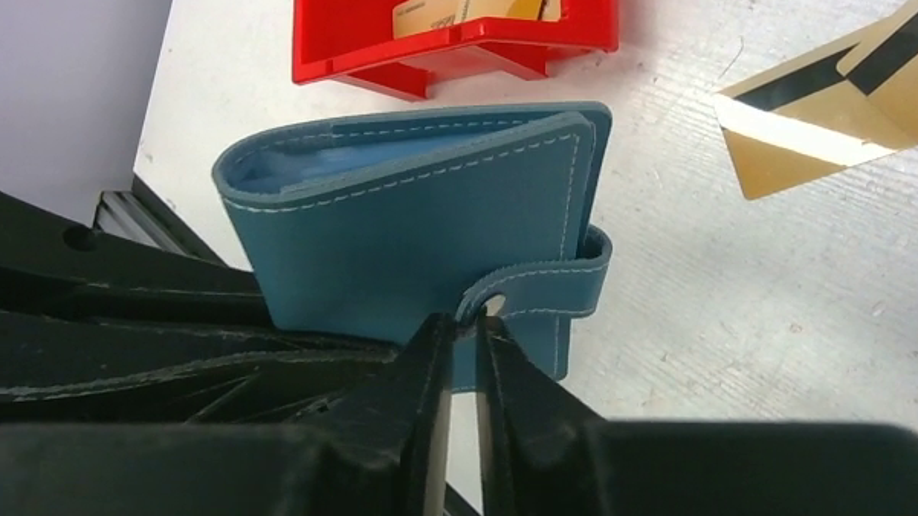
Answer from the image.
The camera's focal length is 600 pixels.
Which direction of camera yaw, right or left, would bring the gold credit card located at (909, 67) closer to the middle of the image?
right

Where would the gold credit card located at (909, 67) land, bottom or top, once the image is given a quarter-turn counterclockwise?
top

